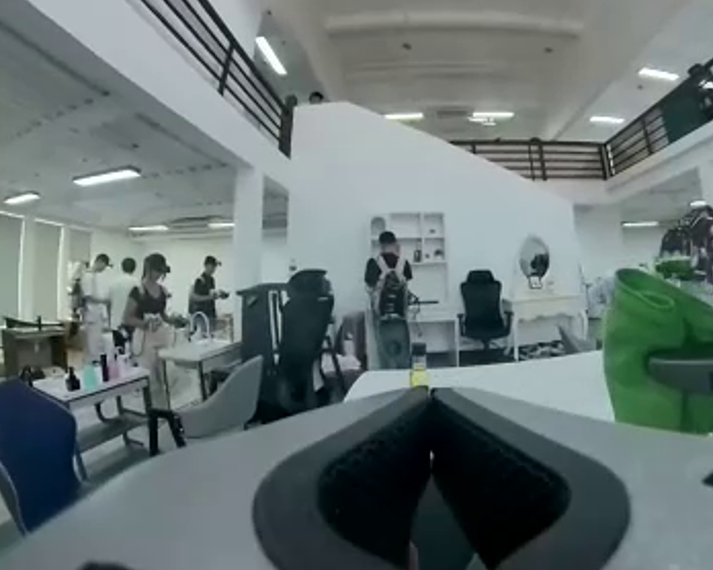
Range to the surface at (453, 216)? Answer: around 138.5 inches
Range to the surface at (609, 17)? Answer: around 115.8 inches
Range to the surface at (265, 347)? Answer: around 104.7 inches
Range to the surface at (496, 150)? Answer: around 189.7 inches
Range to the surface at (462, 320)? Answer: around 132.0 inches
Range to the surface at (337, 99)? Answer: around 231.2 inches
